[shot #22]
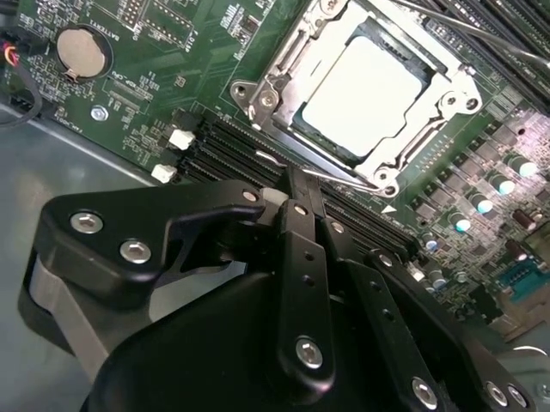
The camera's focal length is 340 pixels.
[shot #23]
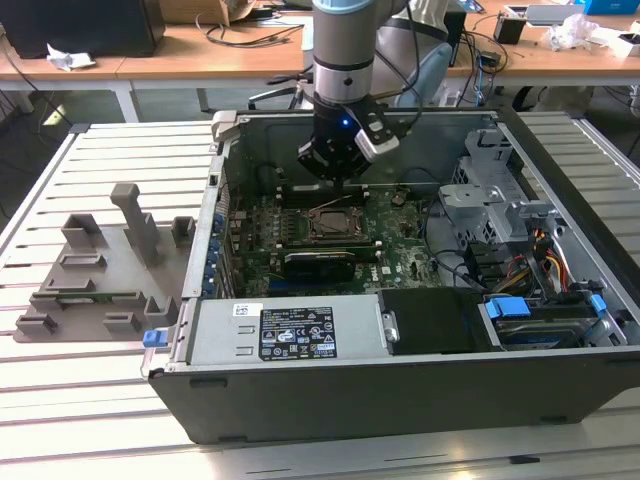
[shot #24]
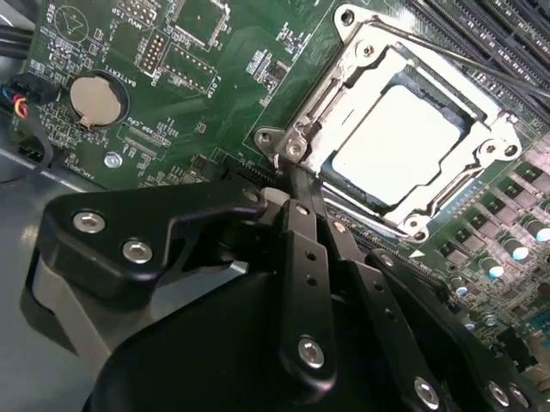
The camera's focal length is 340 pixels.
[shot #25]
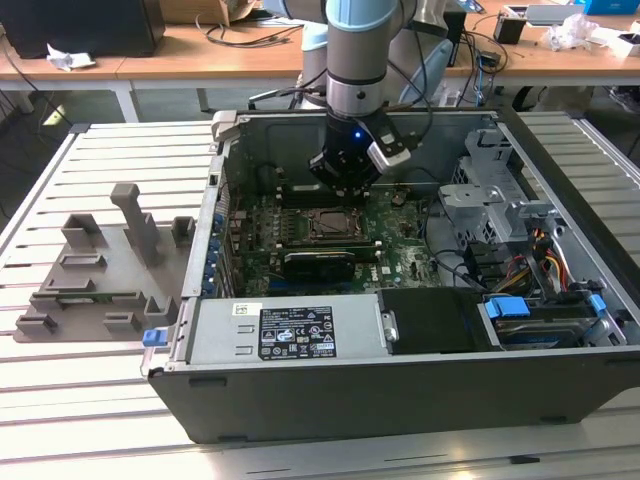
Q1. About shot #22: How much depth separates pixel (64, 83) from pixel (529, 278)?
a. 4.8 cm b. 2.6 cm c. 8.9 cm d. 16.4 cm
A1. a.

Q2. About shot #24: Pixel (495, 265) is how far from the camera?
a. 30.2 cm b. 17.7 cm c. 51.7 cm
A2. b.

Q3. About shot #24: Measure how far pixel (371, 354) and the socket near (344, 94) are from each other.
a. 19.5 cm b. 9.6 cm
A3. b.

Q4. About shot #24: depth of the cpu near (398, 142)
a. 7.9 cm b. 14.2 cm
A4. b.

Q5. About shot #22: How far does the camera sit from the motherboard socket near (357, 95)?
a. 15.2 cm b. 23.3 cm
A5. a.

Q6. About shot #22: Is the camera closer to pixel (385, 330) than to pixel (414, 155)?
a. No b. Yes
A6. b.

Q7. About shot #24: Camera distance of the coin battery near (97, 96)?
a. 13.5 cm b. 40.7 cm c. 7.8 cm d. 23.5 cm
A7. a.

